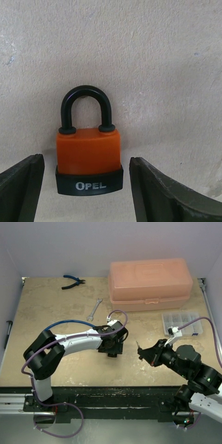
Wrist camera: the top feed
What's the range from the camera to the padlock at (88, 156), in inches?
The camera is 5.5 inches from the padlock at (88, 156).
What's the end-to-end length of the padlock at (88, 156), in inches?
Maybe 2.8 inches.
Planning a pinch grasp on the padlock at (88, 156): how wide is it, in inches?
I'd estimate 1.6 inches.
